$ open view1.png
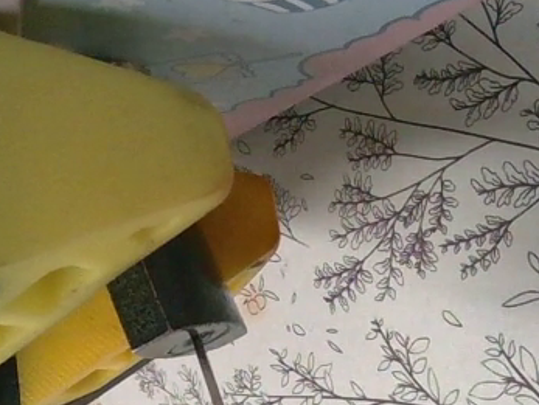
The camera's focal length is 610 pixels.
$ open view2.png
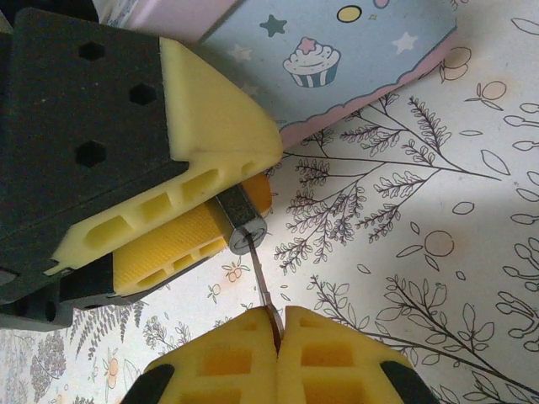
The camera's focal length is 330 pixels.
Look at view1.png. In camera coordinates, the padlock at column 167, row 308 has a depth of 9.4 cm.
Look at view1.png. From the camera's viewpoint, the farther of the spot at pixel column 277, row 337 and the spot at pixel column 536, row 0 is the spot at pixel column 277, row 337.
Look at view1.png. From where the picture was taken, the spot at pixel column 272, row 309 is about 18.6 cm away.
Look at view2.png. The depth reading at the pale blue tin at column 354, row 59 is 10.2 cm.
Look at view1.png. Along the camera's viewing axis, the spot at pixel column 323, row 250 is 17.2 cm out.
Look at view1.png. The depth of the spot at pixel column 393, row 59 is 15.7 cm.
